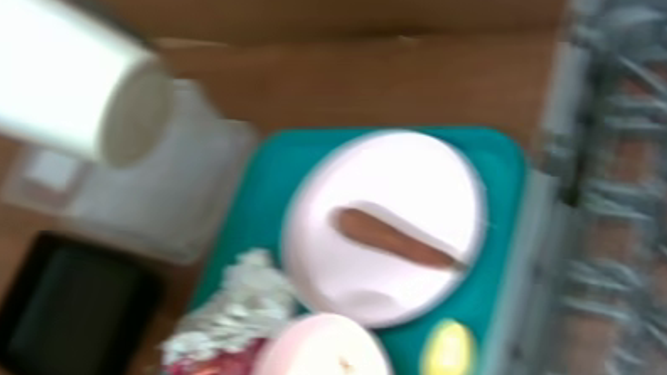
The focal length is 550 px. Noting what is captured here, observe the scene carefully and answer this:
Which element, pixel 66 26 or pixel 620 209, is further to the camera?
pixel 620 209

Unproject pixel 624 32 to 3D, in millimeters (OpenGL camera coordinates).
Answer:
(208, 111, -420)

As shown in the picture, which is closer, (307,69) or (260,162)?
(260,162)

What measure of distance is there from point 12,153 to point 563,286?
2.905 ft

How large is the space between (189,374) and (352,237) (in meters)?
0.20

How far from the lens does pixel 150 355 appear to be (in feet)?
1.89

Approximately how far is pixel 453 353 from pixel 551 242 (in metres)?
0.11

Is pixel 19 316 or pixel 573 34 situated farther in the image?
pixel 19 316

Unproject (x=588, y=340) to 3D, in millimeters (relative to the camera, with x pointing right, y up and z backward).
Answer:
(167, -101, -374)

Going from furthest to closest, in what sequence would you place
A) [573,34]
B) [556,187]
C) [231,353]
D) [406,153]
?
1. [406,153]
2. [231,353]
3. [573,34]
4. [556,187]

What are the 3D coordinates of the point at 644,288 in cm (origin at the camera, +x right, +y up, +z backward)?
(20.0, -6.6, -37.3)

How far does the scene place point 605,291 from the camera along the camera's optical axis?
380mm

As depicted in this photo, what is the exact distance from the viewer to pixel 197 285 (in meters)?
0.57

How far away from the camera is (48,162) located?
0.81m

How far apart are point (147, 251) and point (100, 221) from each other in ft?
0.38

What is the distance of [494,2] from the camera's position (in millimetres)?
518

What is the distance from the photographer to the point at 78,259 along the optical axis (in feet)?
2.38

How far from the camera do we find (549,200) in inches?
13.71

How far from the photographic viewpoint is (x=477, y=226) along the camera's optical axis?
445 millimetres

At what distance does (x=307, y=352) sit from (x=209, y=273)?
0.17 metres

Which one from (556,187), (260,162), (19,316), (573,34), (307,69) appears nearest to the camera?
(556,187)

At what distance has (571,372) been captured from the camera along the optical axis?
0.37 metres

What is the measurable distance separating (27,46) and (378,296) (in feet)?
1.09
